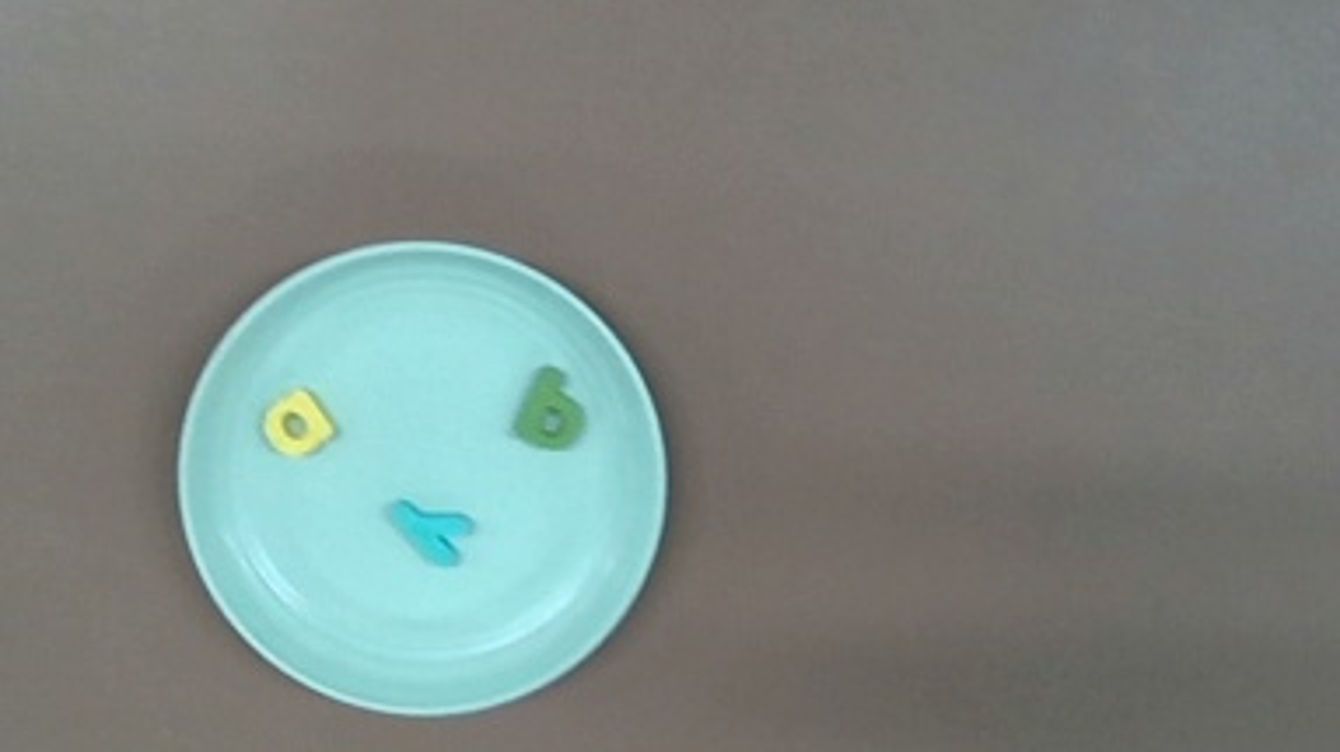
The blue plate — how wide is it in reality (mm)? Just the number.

197

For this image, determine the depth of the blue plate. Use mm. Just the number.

570

